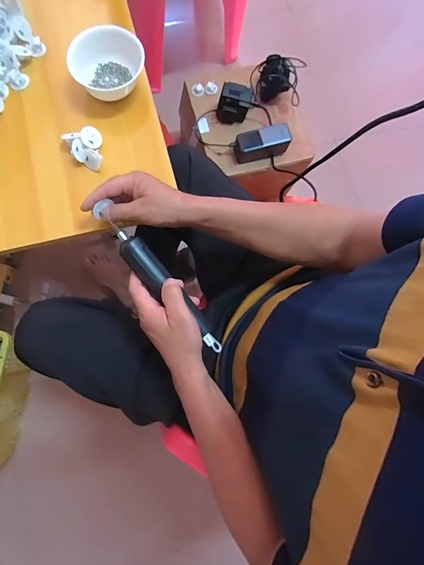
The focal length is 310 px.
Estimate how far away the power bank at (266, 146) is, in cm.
76.6
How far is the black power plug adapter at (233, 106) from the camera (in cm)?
77.0
